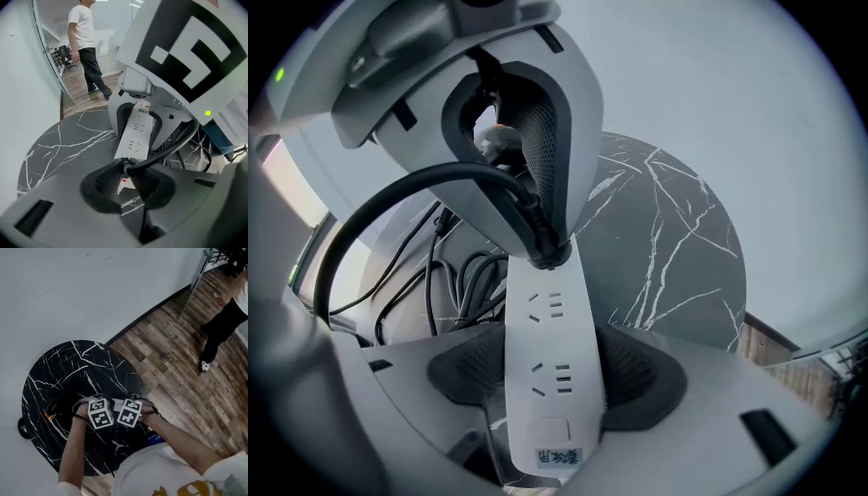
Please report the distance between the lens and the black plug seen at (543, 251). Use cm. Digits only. 9
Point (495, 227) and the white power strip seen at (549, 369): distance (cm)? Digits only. 8
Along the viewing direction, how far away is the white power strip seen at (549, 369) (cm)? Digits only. 7
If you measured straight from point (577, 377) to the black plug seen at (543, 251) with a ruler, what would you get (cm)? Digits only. 7
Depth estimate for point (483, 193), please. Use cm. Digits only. 5
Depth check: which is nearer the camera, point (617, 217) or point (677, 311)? point (677, 311)
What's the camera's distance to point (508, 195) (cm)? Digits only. 6
